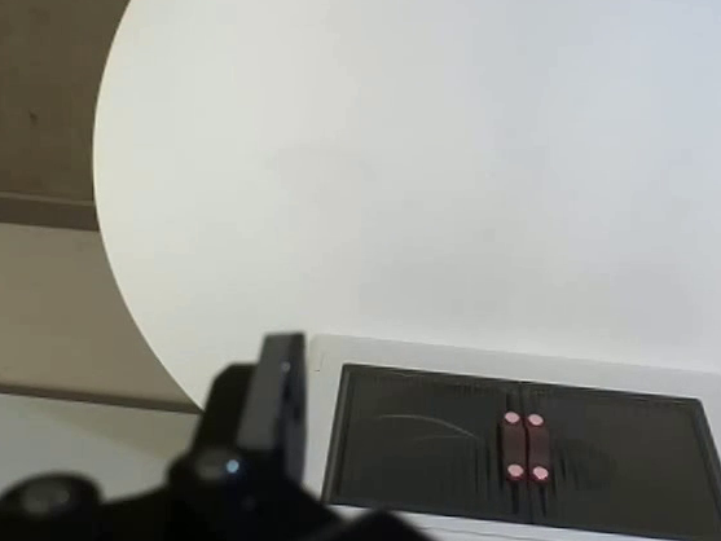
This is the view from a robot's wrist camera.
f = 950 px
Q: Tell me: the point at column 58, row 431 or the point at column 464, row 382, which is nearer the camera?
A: the point at column 464, row 382
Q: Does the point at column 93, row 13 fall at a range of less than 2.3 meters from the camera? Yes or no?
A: yes
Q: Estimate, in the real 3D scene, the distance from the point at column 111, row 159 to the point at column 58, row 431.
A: 0.55 meters
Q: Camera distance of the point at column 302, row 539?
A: 0.10 meters
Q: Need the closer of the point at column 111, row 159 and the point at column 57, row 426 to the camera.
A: the point at column 111, row 159
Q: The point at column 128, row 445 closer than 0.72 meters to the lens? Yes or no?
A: no
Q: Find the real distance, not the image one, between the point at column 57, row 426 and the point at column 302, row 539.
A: 1.39 meters
